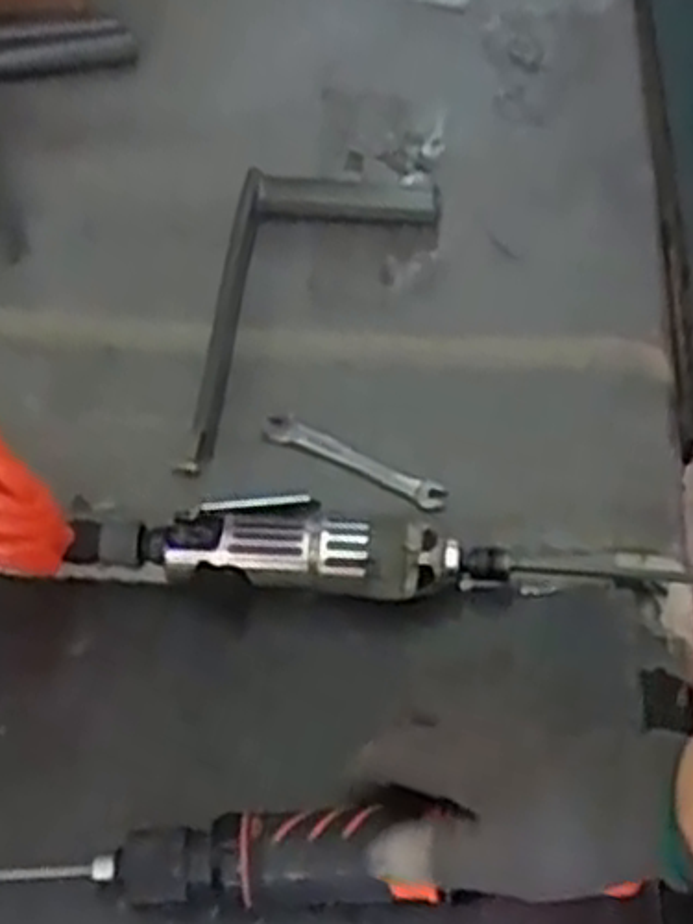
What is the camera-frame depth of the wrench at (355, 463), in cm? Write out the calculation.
Opposite edges: (265, 423), (445, 503)
Physical span across the line of sight ≈ 11.8 cm
Span in the image = √((445 - 265)² + (503 - 423)²) = 197 px
Focal length ≈ 1270 px
Depth = focal length · physical span / span in the image = 1270 · 11.8 / 197 = 76.1 cm
